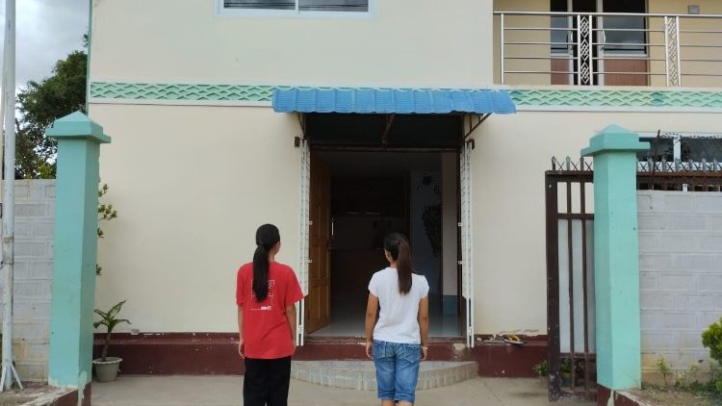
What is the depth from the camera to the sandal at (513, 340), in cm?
619.9
